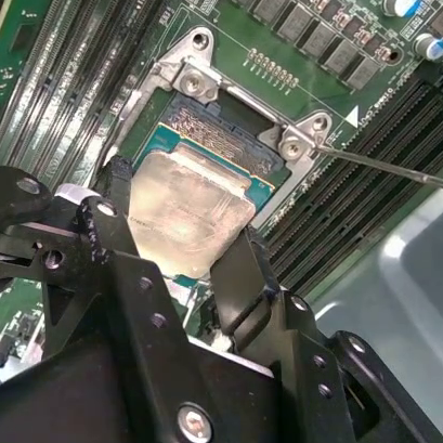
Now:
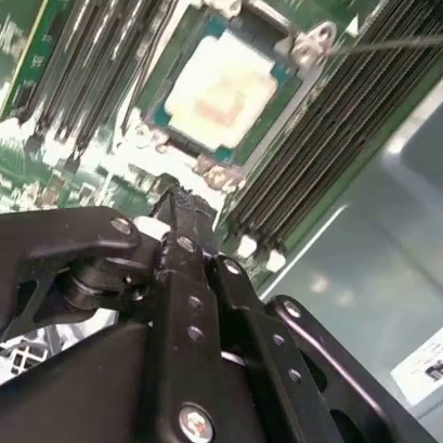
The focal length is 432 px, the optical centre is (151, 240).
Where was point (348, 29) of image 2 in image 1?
[347, 120]
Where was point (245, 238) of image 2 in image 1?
[219, 333]
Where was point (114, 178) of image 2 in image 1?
hidden
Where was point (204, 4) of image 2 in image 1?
[173, 89]
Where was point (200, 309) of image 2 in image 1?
on the gripper
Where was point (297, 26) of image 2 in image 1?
[285, 116]
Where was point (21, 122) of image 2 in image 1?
out of view
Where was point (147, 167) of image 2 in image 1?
hidden
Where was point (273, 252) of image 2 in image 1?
hidden
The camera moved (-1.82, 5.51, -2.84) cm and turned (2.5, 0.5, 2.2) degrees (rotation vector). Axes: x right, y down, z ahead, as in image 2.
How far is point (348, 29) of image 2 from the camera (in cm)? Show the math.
Same point in image 1: (347, 120)
Lens distortion: small
Without the rotation = (347, 120) rotated by (-2.5, -0.5, -2.2) degrees = (336, 133)
Shift in y = 133 - 29 = 104 px
Pixels from centre = 133 - 240 = -107 px
Depth = (focal length · move down - pixels from centre · move ahead) / shift = (432 · 5.51 - (-107) · (-2.84)) / 104 = (2380.32 - 303.88) / 104 = 2076.44 / 104 = 20.0 cm
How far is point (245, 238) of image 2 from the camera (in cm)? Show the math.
Same point in image 1: (219, 333)
Lens distortion: small
Without the rotation = (219, 333) rotated by (-2.5, -0.5, -2.2) degrees = (220, 350)
Shift in y = 350 - 238 = 112 px
Pixels from centre = 350 - 240 = 110 px
Depth = (focal length · move down - pixels from centre · move ahead) / shift = (432 · 5.51 - 110 · (-2.84)) / 112 = (2380.32 - (-312.4)) / 112 = 2692.72 / 112 = 24.0 cm
